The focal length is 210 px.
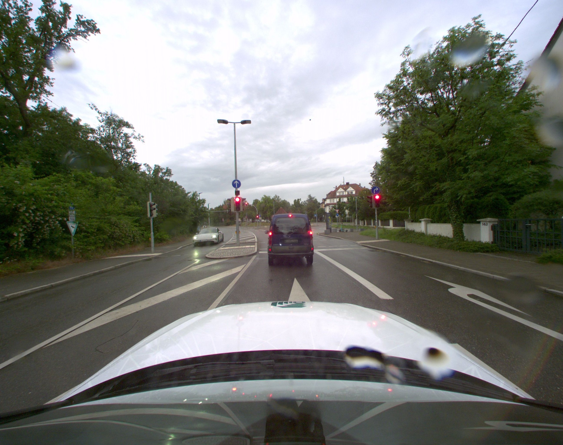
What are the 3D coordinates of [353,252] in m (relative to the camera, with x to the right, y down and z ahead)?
(3.19, 1.45, 9.84)

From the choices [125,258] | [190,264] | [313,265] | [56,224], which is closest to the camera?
[313,265]

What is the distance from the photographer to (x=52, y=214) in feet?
30.2

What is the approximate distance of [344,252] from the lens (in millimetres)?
10018

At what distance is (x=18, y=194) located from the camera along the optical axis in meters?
8.51

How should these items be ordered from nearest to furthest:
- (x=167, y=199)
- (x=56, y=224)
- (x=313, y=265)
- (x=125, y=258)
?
(x=313, y=265), (x=56, y=224), (x=125, y=258), (x=167, y=199)

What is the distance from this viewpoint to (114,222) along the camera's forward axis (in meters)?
13.8

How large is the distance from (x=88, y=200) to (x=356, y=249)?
16.0 meters

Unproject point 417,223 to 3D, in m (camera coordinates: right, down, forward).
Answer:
(8.52, 0.11, 13.63)

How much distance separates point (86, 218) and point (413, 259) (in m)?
17.4

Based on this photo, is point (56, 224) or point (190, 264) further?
point (56, 224)

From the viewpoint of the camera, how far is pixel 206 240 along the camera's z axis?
16.5 m

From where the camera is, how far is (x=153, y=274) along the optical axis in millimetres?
7101

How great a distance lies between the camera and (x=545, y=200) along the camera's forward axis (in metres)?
8.55

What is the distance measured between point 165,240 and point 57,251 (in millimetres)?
10048

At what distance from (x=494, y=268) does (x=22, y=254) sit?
17.3 m

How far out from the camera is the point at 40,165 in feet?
63.2

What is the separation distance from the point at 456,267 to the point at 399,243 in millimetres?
6139

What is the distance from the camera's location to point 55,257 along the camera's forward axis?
10.5 meters

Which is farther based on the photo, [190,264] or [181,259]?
[181,259]

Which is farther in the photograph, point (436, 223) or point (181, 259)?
point (436, 223)

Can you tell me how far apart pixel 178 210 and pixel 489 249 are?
2535 centimetres

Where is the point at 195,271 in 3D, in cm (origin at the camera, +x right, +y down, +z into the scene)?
(-306, 167, 714)
